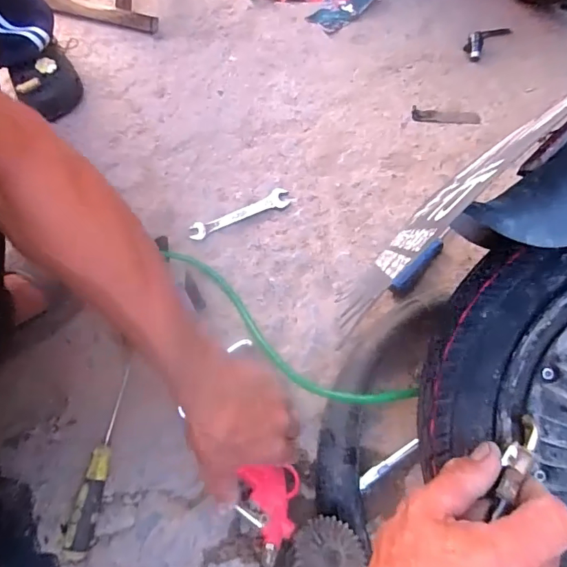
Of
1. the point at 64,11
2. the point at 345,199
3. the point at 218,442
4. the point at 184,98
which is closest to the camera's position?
the point at 218,442

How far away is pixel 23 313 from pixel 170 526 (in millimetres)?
302

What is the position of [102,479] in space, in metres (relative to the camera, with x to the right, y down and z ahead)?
(-0.194, 0.208, 0.486)

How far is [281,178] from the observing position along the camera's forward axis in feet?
2.16

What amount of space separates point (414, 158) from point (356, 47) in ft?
0.89

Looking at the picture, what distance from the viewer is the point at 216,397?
0.35m

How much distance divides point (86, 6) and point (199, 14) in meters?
0.23

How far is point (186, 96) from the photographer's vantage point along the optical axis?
740 millimetres

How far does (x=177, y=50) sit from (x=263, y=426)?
0.72 m

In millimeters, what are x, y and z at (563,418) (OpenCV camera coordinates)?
(181, 86, 295)

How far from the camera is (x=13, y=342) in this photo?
56.2 centimetres

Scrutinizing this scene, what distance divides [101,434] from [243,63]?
2.109 feet

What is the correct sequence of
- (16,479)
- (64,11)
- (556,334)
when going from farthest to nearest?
(64,11)
(16,479)
(556,334)

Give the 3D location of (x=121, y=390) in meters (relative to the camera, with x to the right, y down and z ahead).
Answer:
(-0.196, 0.126, 0.536)

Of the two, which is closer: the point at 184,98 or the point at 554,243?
the point at 554,243

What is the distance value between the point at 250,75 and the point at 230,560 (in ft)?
2.35

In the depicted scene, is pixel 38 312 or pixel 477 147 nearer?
pixel 38 312

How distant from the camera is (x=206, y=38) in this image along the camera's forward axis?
2.643ft

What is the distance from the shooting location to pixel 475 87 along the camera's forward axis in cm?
71.3

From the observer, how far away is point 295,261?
1.979ft

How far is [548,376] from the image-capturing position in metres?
0.31

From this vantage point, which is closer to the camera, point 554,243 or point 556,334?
point 554,243

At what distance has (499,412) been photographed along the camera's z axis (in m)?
0.31
